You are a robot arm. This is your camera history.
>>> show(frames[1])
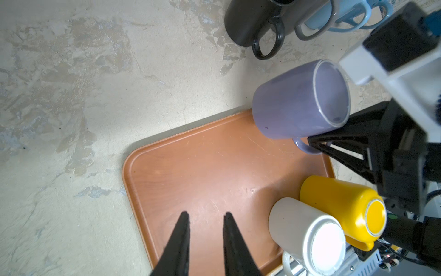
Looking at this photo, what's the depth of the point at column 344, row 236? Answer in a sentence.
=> Relative to the camera, the point at column 344, row 236 sits at a depth of 23.2 centimeters.
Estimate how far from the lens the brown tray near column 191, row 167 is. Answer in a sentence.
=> The distance from the camera to the brown tray near column 191, row 167 is 25.3 centimeters.
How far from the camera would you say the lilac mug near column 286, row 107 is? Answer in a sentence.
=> The distance from the camera to the lilac mug near column 286, row 107 is 19.1 centimeters.
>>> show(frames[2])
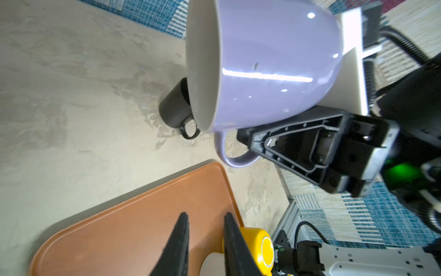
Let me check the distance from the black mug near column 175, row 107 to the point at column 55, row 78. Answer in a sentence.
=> Between the black mug near column 175, row 107 and the point at column 55, row 78, the distance is 20.6 centimeters.
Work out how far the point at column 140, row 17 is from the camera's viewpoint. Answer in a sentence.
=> The camera is separated from the point at column 140, row 17 by 45.3 centimeters.
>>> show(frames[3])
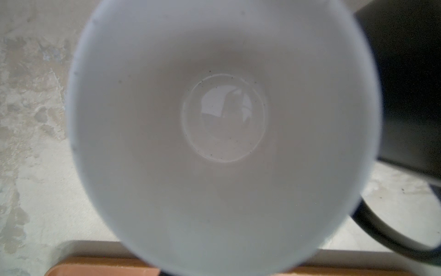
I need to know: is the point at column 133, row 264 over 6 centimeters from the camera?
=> yep
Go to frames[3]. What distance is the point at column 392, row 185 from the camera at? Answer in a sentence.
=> The distance between the camera and the point at column 392, row 185 comes out to 13.3 centimeters.
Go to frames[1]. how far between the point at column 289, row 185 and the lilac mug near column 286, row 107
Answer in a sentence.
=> The distance separating the point at column 289, row 185 and the lilac mug near column 286, row 107 is roughly 18.2 centimeters.
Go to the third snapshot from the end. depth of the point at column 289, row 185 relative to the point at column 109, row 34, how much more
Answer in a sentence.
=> Depth-wise, the point at column 289, row 185 exceeds the point at column 109, row 34 by 7.3 centimeters.
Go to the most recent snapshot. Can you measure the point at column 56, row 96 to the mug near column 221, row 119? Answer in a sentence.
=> The mug near column 221, row 119 lies at a distance from the point at column 56, row 96 of about 15.0 centimeters.
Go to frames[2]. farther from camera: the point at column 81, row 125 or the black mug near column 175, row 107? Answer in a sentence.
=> Between the point at column 81, row 125 and the black mug near column 175, row 107, the greater distance from the camera belongs to the black mug near column 175, row 107.
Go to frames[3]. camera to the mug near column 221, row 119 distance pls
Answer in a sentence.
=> The photo places the mug near column 221, row 119 at a depth of 12.3 centimeters.
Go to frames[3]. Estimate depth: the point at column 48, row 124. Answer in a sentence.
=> Measured from the camera, the point at column 48, row 124 is 14.3 centimeters away.
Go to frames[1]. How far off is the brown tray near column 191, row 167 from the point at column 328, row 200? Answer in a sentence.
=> The brown tray near column 191, row 167 lies at a distance from the point at column 328, row 200 of about 23.9 centimeters.
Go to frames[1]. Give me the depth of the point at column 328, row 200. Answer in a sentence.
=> The range from the camera to the point at column 328, row 200 is 26.1 centimeters.
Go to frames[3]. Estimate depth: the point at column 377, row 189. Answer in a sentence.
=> Looking through the camera, the point at column 377, row 189 is about 13.4 centimeters away.
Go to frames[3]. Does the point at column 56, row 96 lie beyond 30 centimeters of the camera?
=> nope
